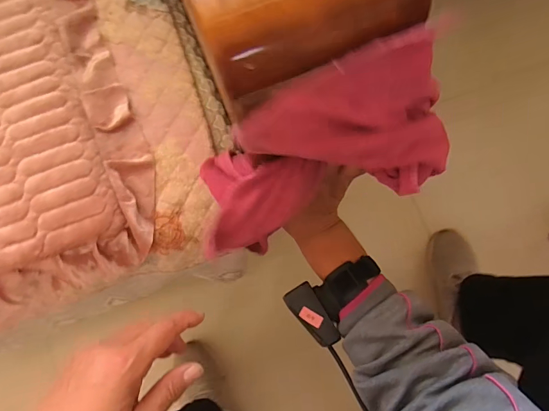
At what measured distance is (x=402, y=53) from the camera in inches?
8.76

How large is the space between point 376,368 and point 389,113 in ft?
0.778

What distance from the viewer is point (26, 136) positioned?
364 millimetres

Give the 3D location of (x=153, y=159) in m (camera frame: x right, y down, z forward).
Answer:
(-0.123, -0.047, 0.378)

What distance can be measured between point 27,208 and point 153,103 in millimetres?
156

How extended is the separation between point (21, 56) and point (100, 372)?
12.64 inches

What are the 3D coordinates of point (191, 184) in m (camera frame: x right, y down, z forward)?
(-0.085, -0.021, 0.380)

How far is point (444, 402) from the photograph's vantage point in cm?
28.8

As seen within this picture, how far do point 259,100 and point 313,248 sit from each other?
0.702 ft

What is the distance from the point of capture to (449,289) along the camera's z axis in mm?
669

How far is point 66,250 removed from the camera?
0.367m

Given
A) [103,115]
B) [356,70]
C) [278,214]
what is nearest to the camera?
[356,70]

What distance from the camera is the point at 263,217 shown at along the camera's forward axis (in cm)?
32.7

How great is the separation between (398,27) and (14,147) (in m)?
0.360

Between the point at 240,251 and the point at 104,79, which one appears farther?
the point at 240,251

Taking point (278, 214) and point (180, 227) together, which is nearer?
point (278, 214)

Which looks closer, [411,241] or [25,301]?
[25,301]

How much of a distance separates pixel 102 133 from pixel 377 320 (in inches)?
12.90

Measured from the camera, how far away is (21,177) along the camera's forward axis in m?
0.359

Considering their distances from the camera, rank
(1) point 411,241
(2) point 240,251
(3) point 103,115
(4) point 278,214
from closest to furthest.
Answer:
1. (4) point 278,214
2. (3) point 103,115
3. (2) point 240,251
4. (1) point 411,241

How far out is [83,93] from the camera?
37.8cm

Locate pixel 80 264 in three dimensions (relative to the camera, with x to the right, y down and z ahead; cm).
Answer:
(-19.8, 6.0, 38.4)

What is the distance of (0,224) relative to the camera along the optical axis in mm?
358
